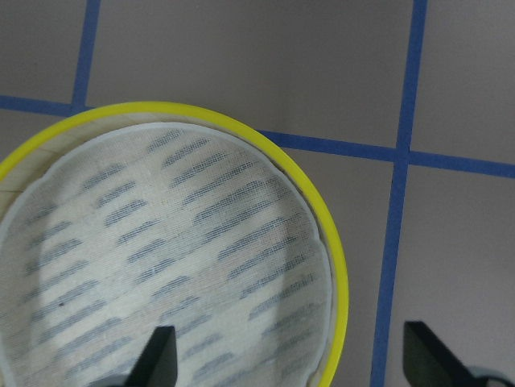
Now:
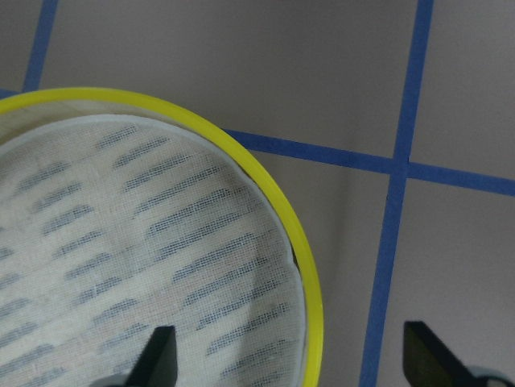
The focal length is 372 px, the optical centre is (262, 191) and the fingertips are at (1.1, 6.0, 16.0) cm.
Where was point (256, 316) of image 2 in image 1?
[289, 285]
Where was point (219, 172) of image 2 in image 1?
[252, 166]
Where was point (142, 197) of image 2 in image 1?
[189, 191]
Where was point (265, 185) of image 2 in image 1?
[294, 174]
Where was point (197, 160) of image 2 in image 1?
[233, 158]
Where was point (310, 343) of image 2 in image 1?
[339, 301]
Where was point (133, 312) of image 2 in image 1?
[187, 286]
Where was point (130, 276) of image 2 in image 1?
[182, 257]
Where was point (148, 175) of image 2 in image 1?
[192, 172]
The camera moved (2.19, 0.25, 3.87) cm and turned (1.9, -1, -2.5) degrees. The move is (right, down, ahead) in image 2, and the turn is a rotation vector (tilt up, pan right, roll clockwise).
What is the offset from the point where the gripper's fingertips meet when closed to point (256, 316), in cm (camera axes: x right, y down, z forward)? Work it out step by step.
Match in image 1: (289, 285)
Lens distortion: small
Corrected for the turn = (289, 285) rotated by (-1.9, 1, 2.5) degrees = (291, 300)
Disparity in x = 291 − 256 = 35 px
Pixels from centre = 291 − 262 = 29 px
Depth = (focal length × move right − pixels from centre × move ahead) ÷ disparity = (372 × 2.19 − 29 × 3.87) ÷ 35 = (814.68 − 112.23) ÷ 35 = 702.45 ÷ 35 = 20.1 cm
Right of the camera = (x − centre x) × depth ÷ focal length = (256 − 262) × 20.1 ÷ 372 = -0.3 cm
Down from the camera = (y − centre y) × depth ÷ focal length = (316 − 191) × 20.1 ÷ 372 = 6.8 cm
From the fingertips = (right, down, depth) − fingertips = (-0.3, 6.8, 20.1) − (1.1, 6.0, 16.0) = (-1.4, 0.8, 4.1) cm
If I closed now, would that point be between the fingertips? no
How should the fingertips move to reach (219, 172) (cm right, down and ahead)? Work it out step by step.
Match in image 1: (252, 166)
Lens distortion: small
Corrected for the turn = (252, 166) rotated by (-1.9, 1, 2.5) degrees = (259, 178)
Disparity in x = 259 − 219 = 40 px
Pixels from centre = 259 − 262 = -3 px
Depth = (focal length × move right − pixels from centre × move ahead) ÷ disparity = (372 × 2.19 − (-3) × 3.87) ÷ 40 = (814.68 − (-11.61)) ÷ 40 = 826.29 ÷ 40 = 20.7 cm
Right of the camera = (x − centre x) × depth ÷ focal length = (219 − 262) × 20.7 ÷ 372 = -2.4 cm
Down from the camera = (y − centre y) × depth ÷ focal length = (172 − 191) × 20.7 ÷ 372 = -1.1 cm
From the fingertips = (right, down, depth) − fingertips = (-2.4, -1.1, 20.7) − (1.1, 6.0, 16.0) = (-3.5, -7.1, 4.7) cm
If I closed now, would that point be between the fingertips? no
